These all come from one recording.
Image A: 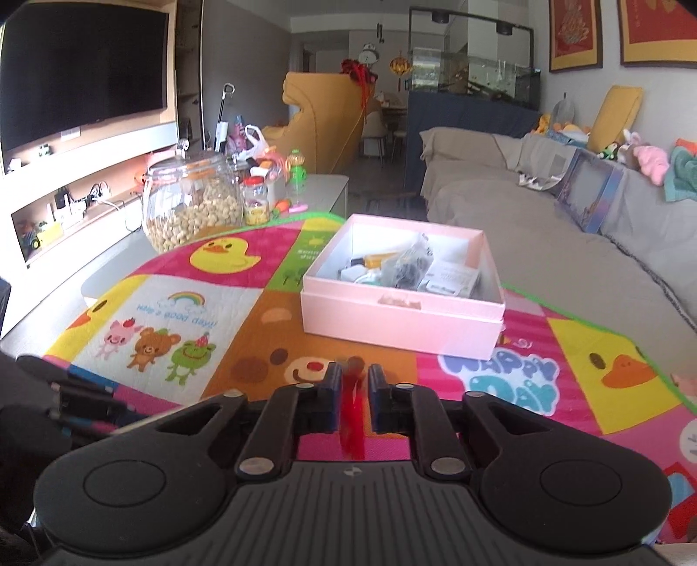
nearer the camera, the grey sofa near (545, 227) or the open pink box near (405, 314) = the open pink box
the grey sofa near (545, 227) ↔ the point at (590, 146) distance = 681 millimeters
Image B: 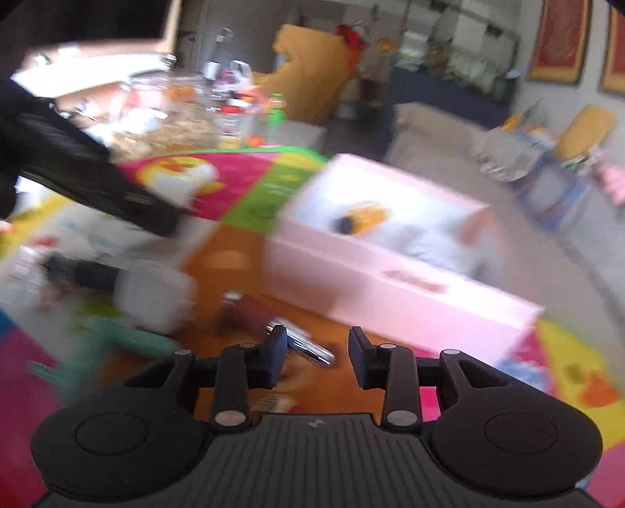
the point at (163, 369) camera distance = 79 millimeters
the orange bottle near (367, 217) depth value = 315 millimeters
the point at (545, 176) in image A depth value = 1461 millimeters
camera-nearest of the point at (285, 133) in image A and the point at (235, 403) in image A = the point at (235, 403) in image A
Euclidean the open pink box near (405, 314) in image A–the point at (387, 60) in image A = 5747 millimeters
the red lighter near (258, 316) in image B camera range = 187 millimeters
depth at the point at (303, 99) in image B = 1843 millimeters
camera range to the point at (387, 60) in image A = 4444 millimeters
